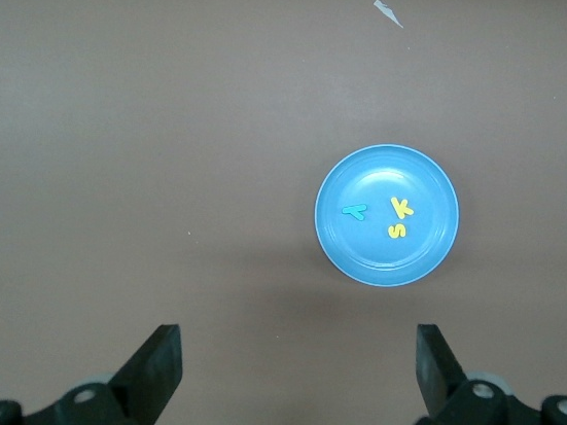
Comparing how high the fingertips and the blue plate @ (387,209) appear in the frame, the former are lower.
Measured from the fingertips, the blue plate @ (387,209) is 41.5 cm away.
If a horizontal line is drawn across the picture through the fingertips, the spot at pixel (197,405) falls below it.
